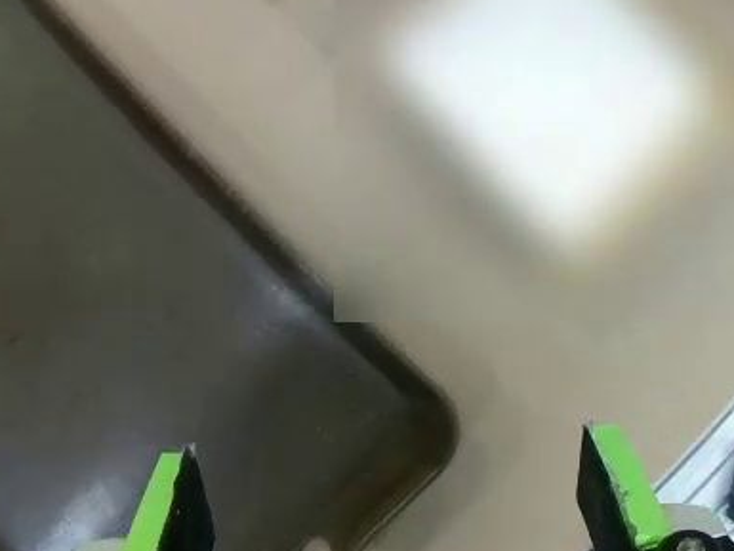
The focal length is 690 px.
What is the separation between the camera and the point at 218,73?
332 mm

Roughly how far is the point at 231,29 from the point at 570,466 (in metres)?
0.29

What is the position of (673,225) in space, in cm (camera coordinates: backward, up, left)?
(-33.0, 2.4, -15.8)

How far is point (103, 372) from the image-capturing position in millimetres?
346

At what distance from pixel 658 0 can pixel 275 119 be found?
0.683 feet

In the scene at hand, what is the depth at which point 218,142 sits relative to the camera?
0.34 meters

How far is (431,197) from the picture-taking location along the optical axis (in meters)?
0.33

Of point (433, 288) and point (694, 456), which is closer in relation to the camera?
point (433, 288)

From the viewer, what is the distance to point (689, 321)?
1.100 ft

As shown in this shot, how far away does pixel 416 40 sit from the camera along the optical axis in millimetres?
326

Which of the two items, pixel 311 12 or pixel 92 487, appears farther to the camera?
pixel 92 487

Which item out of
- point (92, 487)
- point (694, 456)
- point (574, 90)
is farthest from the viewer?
point (694, 456)

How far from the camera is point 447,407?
316 millimetres

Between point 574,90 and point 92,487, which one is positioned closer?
point 574,90

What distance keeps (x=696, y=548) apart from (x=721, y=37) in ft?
1.03

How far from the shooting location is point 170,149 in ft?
1.09

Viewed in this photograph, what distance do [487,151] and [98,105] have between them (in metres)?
0.20

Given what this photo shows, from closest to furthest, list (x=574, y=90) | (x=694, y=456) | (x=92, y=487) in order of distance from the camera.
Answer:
(x=574, y=90) < (x=92, y=487) < (x=694, y=456)

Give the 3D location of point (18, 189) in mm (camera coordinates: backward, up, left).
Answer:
(-340, 44, 190)

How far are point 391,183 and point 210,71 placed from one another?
0.11 meters

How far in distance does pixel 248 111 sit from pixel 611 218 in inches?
7.46

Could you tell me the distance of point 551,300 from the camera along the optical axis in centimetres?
33.7

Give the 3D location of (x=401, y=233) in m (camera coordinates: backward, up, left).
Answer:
(-0.336, 0.020, -0.017)
